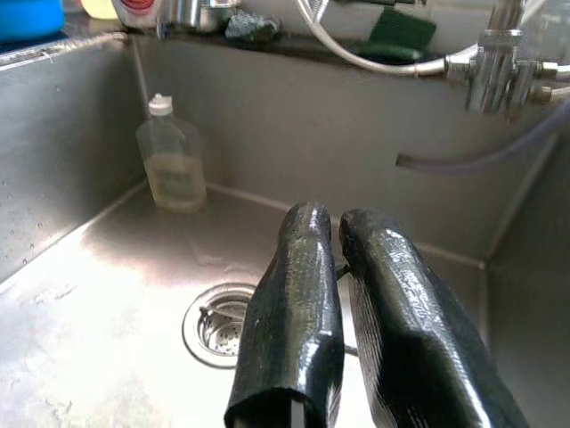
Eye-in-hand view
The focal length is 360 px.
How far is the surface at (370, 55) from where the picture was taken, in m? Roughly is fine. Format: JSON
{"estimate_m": 0.38}
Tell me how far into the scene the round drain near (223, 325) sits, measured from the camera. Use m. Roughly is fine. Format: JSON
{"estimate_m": 0.39}
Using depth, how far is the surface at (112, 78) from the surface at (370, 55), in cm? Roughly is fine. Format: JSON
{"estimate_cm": 33}
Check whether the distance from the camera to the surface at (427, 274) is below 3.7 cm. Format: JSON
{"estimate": false}
